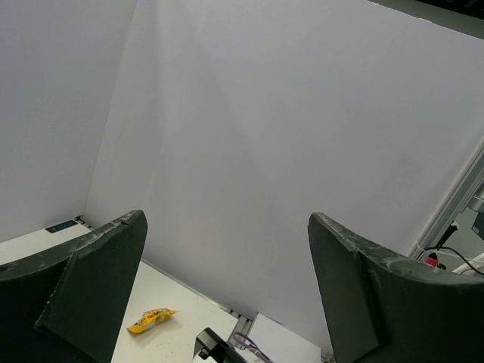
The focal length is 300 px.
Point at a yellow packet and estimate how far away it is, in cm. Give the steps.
Location: (155, 317)
Edges: (129, 330), (169, 309)
Size in pixels = sqrt((169 - 129)^2 + (330 - 309)^2) = 45 px
True size: about 11.0 cm
Depth = focal length * true size / size in pixels = 300 * 11.0 / 45 = 73.3 cm
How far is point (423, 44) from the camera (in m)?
0.684
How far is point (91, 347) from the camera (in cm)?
9.8
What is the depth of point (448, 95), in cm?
68.7
